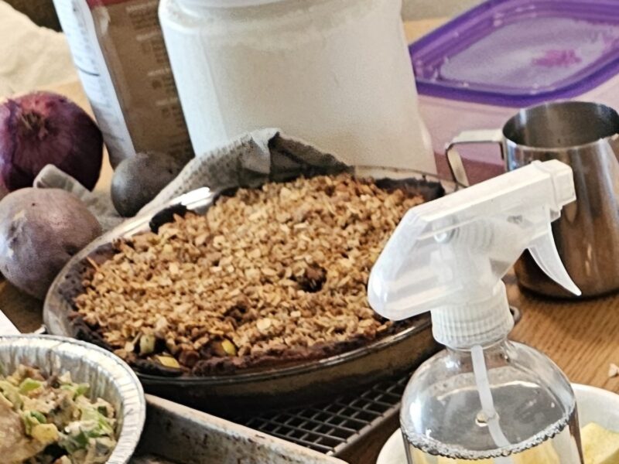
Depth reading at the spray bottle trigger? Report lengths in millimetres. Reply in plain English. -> The depth is 617 mm.
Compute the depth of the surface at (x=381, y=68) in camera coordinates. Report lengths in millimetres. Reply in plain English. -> Maybe 927 mm.
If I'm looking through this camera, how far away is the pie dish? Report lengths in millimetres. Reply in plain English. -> 843 mm, roughly.
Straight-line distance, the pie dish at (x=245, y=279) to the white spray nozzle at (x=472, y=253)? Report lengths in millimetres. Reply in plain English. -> roughly 263 mm
